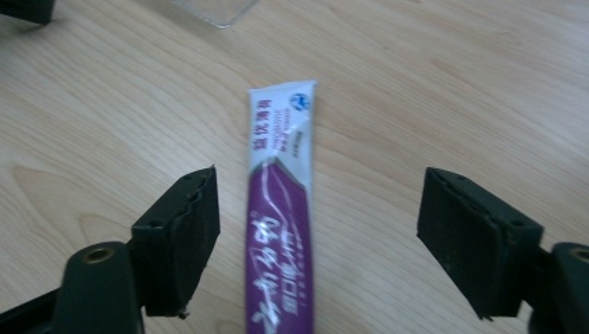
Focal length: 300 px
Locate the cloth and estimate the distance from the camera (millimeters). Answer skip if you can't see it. skip
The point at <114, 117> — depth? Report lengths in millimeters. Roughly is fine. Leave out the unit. 197
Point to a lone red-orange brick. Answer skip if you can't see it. skip
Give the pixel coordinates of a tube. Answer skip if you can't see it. <281, 223>
